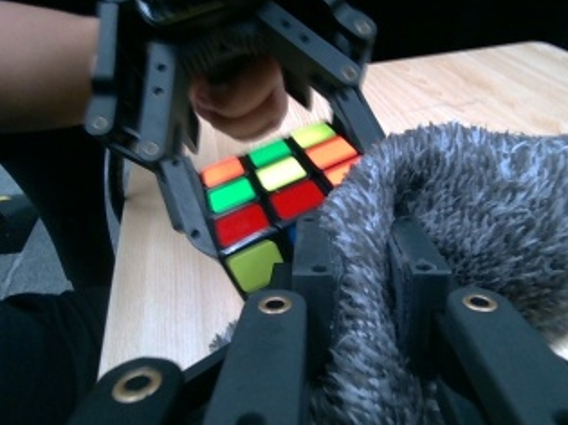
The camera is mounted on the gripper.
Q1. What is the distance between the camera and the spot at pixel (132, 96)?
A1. 16.2 cm.

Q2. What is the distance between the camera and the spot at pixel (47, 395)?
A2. 24.7 cm.

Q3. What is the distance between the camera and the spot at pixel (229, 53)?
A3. 17.2 cm.

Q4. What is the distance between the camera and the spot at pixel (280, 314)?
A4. 6.6 cm.

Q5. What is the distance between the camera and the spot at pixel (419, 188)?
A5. 8.6 cm.

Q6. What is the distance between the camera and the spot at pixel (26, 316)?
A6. 29.7 cm.

